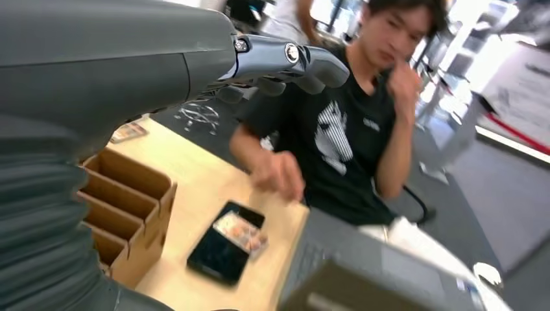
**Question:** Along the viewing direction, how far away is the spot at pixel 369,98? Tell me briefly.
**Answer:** The spot at pixel 369,98 lies at roughly 60.8 cm from the camera.

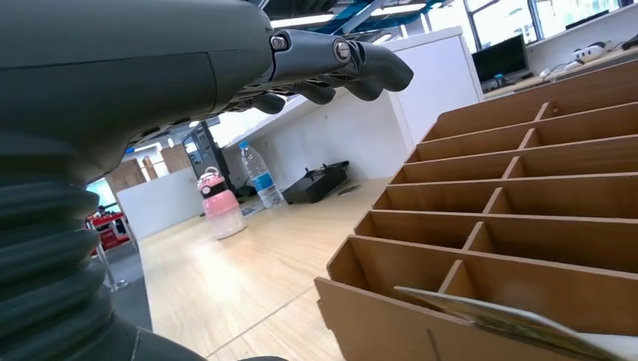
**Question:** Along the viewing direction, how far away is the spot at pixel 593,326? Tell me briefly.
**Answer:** The spot at pixel 593,326 lies at roughly 12.2 cm from the camera.

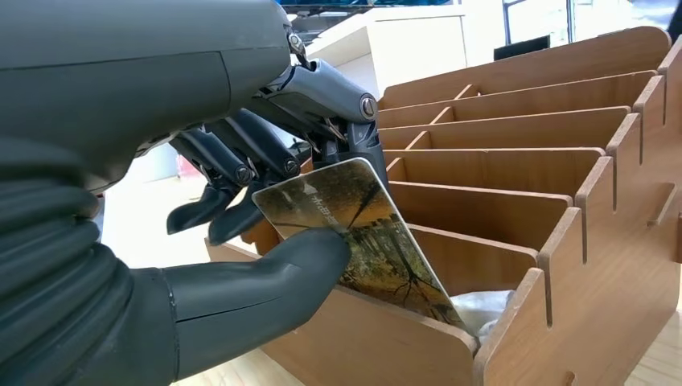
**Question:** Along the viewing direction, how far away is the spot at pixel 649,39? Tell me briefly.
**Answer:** The spot at pixel 649,39 lies at roughly 16.6 cm from the camera.

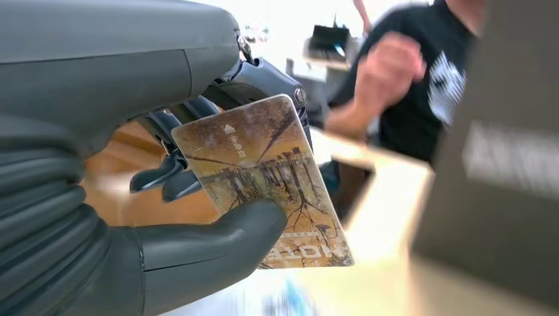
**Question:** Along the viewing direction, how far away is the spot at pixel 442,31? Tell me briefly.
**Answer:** The spot at pixel 442,31 lies at roughly 56.3 cm from the camera.

